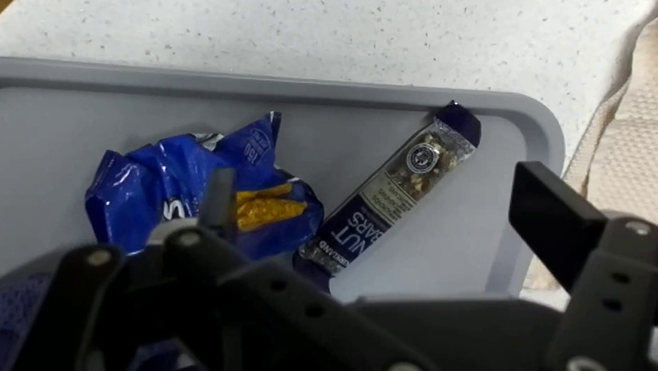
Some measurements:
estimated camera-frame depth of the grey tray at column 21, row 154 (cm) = 31
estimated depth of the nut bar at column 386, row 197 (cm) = 34
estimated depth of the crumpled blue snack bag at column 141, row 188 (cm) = 28
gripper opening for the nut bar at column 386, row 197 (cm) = 3
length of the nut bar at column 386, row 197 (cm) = 14
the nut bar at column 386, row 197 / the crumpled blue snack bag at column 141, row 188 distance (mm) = 157
